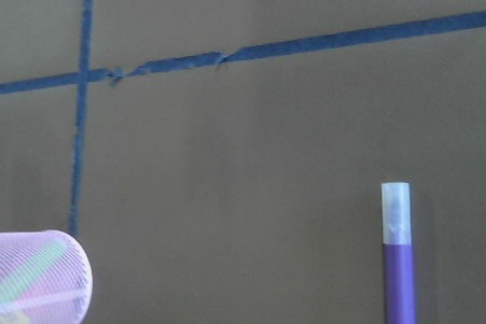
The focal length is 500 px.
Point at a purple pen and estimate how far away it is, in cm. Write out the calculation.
Position in the image: (399, 261)
Opposite edges: (385, 291), (413, 290)
Apparent size = √((413 − 385)² + (291 − 290)²) = 28 px
Physical size ≈ 1.5 cm
Depth = focal length × physical size / apparent size = 500 × 1.5 / 28 = 26.8 cm
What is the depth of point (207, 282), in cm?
33.4
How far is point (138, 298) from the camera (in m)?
0.352
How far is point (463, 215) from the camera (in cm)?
28.2
